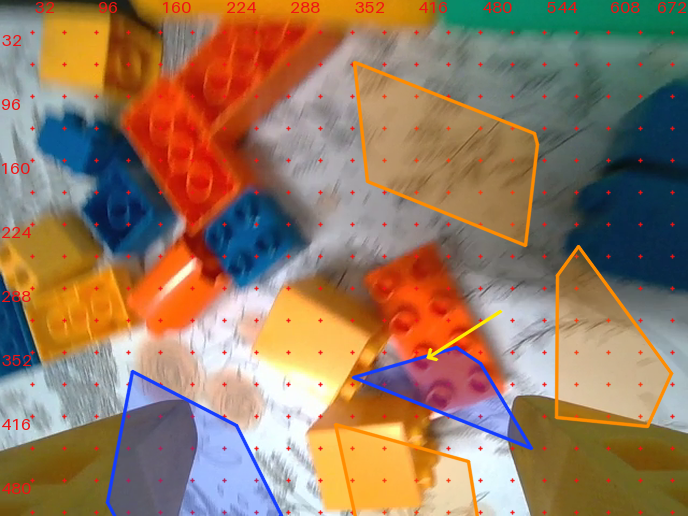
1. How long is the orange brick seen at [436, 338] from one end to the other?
Judging from the image, the orange brick seen at [436, 338] is about 63 mm long.
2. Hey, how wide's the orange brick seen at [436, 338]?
Measured across, the orange brick seen at [436, 338] comes to 32 mm.
